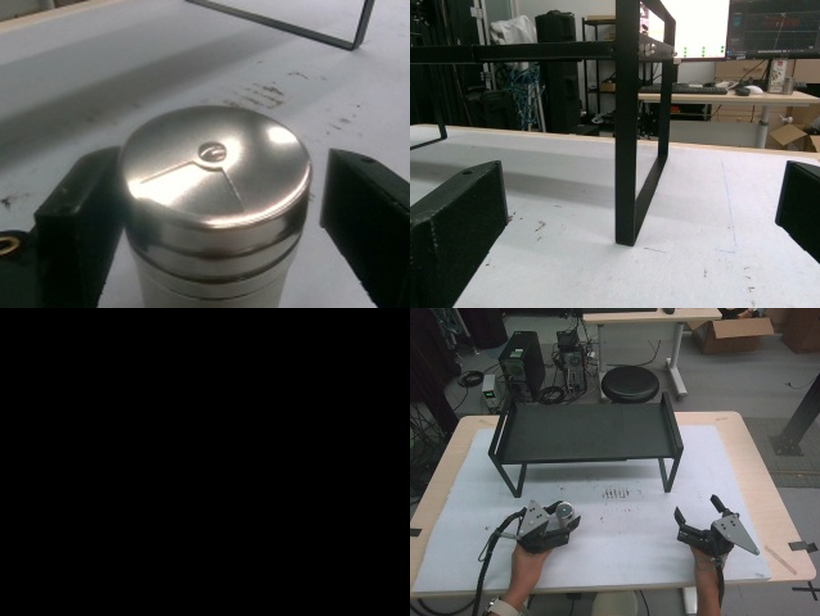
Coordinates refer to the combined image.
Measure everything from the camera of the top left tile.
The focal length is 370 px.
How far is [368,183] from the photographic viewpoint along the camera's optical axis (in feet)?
0.27

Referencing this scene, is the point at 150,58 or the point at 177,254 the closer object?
the point at 177,254

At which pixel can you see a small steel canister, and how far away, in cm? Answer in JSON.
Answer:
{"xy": [213, 220], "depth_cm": 6.4}

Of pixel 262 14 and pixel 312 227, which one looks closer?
pixel 312 227

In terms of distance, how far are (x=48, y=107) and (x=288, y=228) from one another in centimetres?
21.4

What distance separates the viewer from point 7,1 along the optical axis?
1.53 metres

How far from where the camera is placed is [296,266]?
0.492ft

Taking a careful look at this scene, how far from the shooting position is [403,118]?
23.7 cm

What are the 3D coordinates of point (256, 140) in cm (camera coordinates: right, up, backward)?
(1.1, 0.3, -8.1)

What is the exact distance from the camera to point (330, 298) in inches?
5.49

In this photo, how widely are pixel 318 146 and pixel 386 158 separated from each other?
1.41 inches

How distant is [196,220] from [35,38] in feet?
1.10

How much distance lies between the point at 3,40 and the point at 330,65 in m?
0.29

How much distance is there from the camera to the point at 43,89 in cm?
26.1

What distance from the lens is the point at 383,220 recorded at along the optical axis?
0.257ft

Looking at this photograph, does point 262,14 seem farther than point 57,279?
Yes

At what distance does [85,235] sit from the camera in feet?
0.23

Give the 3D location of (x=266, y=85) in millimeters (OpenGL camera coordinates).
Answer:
(43, 49, -268)
